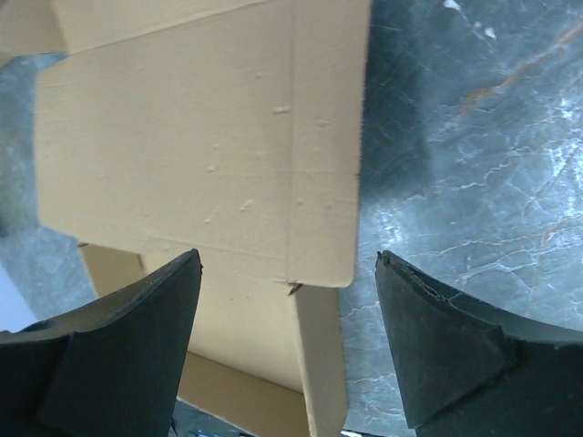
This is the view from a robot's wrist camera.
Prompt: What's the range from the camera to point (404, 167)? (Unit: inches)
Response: Looks like 8.9in.

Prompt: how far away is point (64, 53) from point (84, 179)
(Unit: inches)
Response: Best guess: 5.1in.

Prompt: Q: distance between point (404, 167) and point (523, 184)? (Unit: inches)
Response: They're about 2.6in apart.

